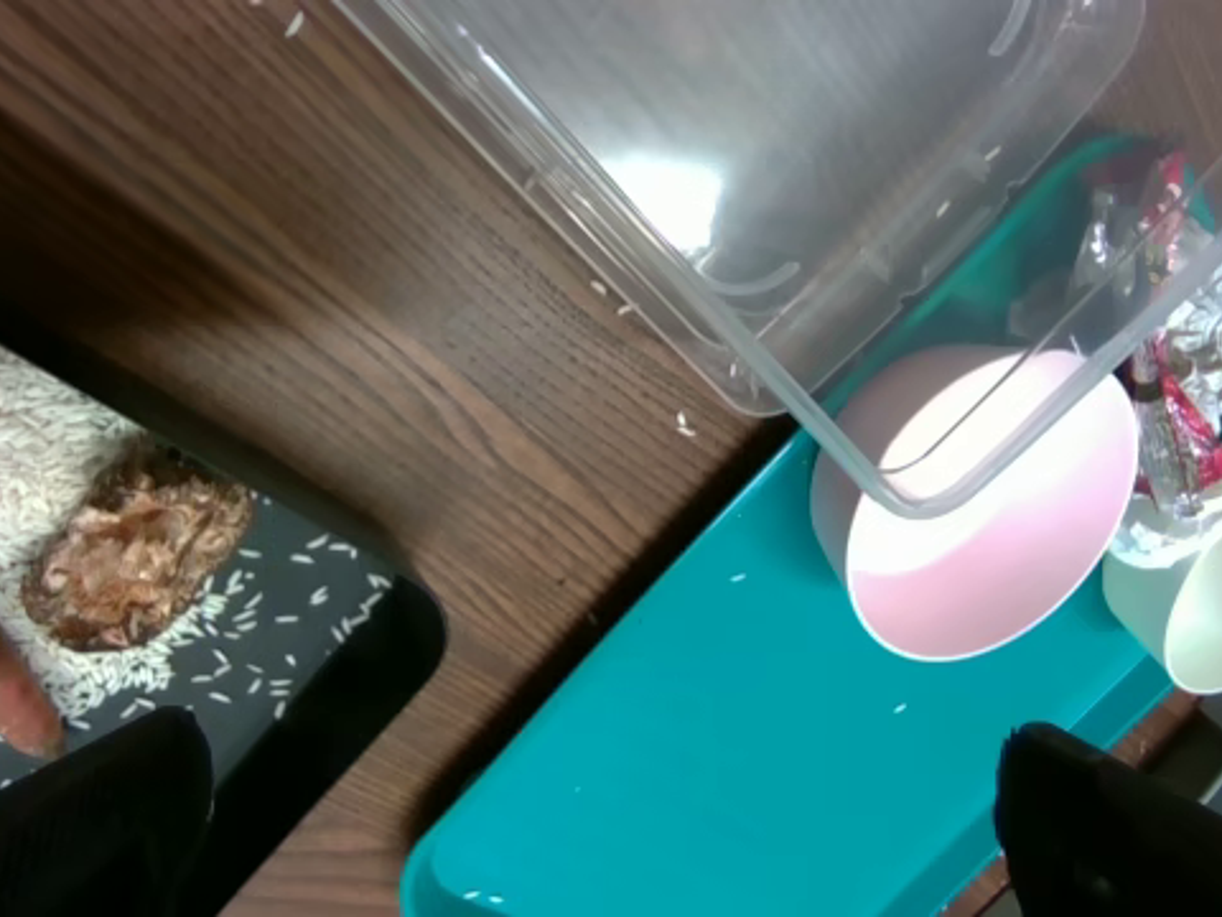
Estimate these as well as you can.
From the gripper camera's point of view, where exactly is the brown chunk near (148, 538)? Please answer with x, y, z in cm using the axes x right, y down, z forward.

(-12.1, 2.0, 21.8)

